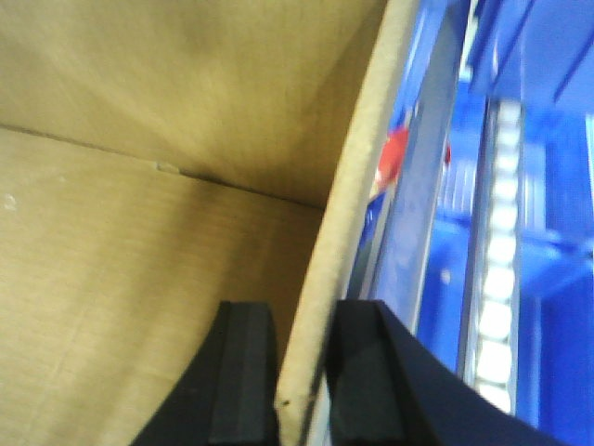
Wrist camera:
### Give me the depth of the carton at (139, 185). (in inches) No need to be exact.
Roughly 13 inches.

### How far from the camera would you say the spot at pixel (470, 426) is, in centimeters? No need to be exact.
Roughly 6 centimeters.

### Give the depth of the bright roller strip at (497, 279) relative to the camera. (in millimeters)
Roughly 395 millimeters.

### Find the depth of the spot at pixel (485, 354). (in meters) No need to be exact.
Roughly 0.38 meters.

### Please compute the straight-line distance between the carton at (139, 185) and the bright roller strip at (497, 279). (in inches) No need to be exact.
Roughly 12 inches.

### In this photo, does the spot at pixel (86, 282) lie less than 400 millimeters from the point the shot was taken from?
Yes.

